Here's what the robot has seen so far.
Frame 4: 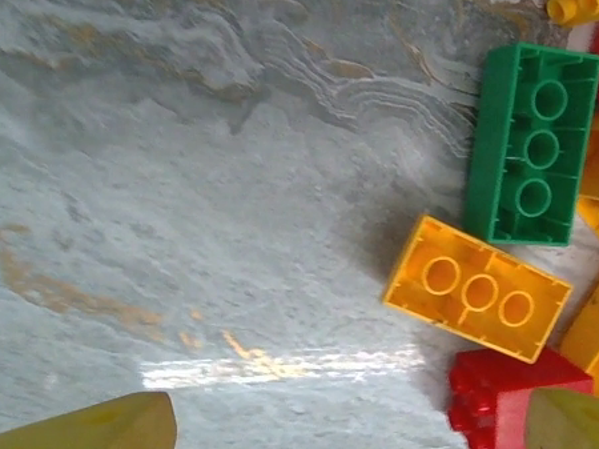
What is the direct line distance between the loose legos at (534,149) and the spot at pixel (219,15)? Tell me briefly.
Somewhere around 112 mm.
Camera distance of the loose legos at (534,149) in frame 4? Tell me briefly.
Looks like 172 mm.
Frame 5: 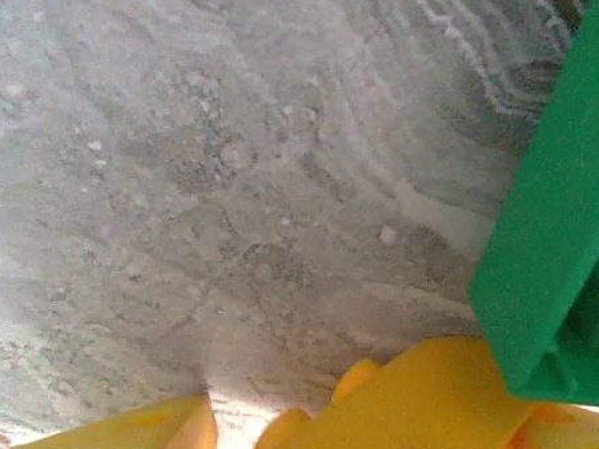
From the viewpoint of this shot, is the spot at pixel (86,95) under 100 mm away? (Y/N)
Y
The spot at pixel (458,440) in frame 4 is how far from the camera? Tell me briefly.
It's roughly 208 mm from the lens.
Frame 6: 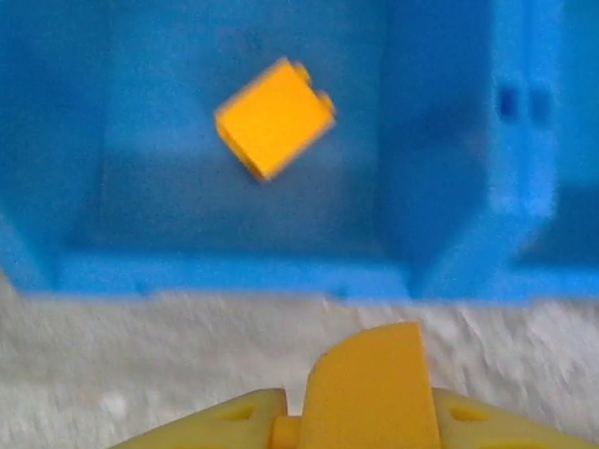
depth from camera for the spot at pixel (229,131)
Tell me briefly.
I'd estimate 213 mm.
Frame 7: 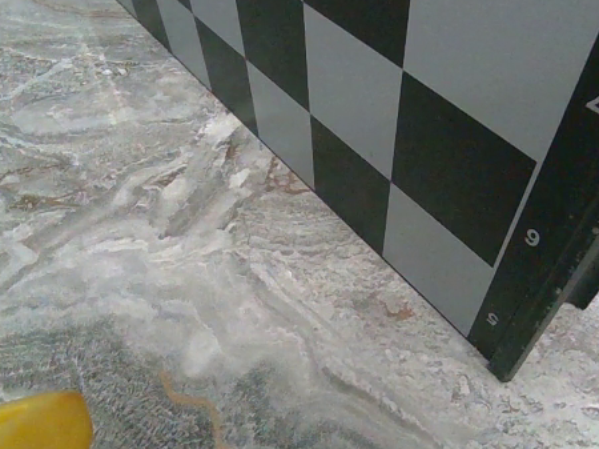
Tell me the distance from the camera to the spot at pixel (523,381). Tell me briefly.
Maybe 156 mm.
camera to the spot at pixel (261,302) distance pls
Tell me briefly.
Its depth is about 180 mm.
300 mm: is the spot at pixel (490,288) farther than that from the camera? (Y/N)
N
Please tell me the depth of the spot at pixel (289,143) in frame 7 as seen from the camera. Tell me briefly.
Roughly 203 mm from the viewpoint.
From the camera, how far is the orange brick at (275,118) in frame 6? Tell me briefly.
It's 214 mm away.
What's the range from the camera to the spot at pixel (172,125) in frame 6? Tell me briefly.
Around 241 mm.
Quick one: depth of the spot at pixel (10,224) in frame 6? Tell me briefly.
About 149 mm from the camera.
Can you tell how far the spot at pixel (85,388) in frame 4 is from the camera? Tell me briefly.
I'd estimate 179 mm.
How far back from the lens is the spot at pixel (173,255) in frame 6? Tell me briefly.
Its depth is about 192 mm.
